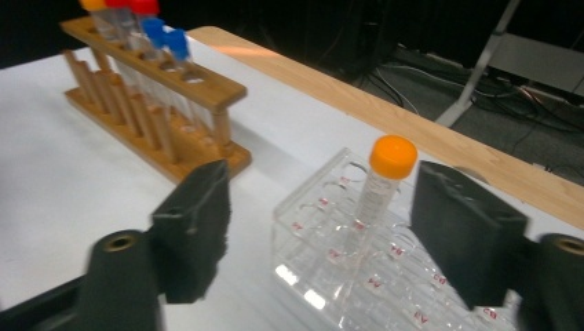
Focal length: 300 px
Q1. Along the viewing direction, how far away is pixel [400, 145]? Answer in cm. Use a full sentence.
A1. Pixel [400, 145] has a depth from the camera of 14.2cm.

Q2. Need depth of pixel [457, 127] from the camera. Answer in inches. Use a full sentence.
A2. Looking through the camera, pixel [457, 127] is about 56.6in away.

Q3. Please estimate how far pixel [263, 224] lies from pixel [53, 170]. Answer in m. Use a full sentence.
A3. The distance of pixel [263, 224] from pixel [53, 170] is about 0.210m.

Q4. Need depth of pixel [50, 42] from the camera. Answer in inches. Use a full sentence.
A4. In camera coordinates, pixel [50, 42] has a depth of 36.1in.

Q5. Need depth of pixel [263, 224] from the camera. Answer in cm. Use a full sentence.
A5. The distance between the lens and pixel [263, 224] is 25.1cm.

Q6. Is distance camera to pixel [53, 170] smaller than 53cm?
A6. Yep

